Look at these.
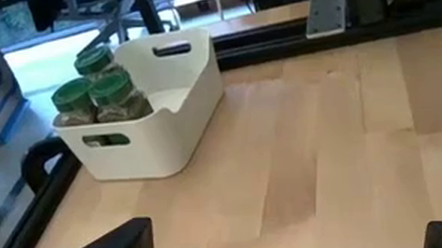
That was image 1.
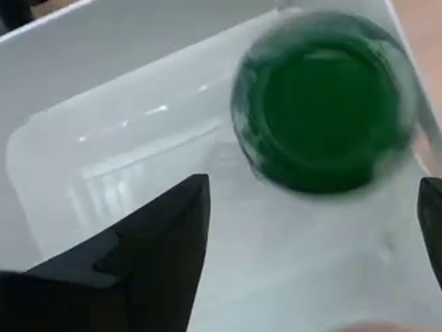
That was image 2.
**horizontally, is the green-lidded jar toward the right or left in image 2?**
right

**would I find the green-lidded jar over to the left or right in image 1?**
left

